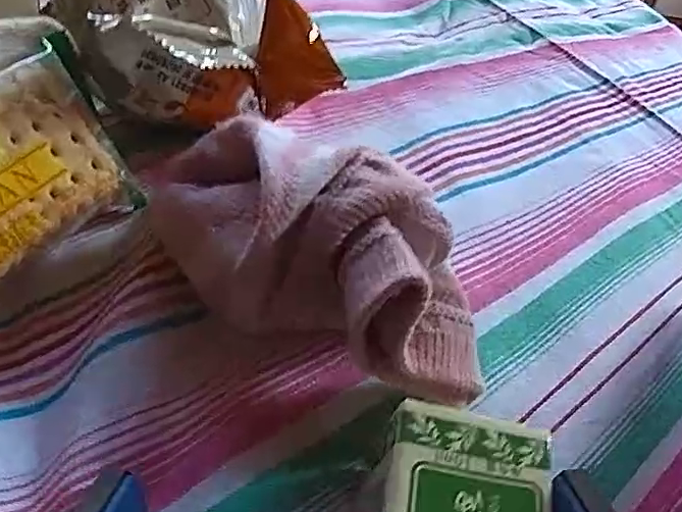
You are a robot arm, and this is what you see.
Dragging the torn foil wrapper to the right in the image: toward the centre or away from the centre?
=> Toward the centre.
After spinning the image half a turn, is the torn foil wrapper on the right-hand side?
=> Yes.
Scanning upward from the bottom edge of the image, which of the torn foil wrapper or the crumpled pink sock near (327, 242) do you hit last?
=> The torn foil wrapper.
